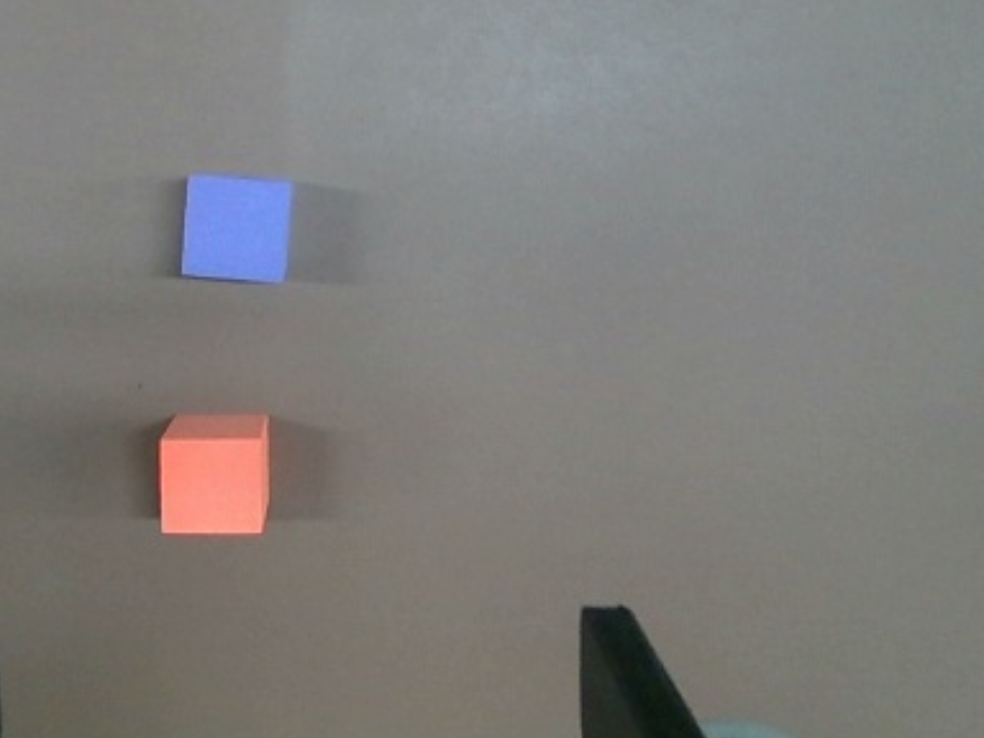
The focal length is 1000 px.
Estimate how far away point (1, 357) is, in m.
0.663
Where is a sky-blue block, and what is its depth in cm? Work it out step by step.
Location: (237, 216)
Opposite edges: (184, 225), (289, 232)
Apparent span = sqrt((289 - 184)**2 + (232 - 225)**2) = 105 px
Actual span ~ 6.3 cm
Distance from the camera = focal length * actual span / apparent span = 1000 * 6.3 / 105 = 60.0 cm
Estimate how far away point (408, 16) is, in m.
0.637
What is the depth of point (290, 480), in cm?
67.7
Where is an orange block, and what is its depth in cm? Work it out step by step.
Location: (213, 454)
Opposite edges: (213, 416), (213, 534)
Apparent span = 534 - 416 = 118 px
Actual span ~ 7.4 cm
Distance from the camera = focal length * actual span / apparent span = 1000 * 7.4 / 118 = 62.7 cm
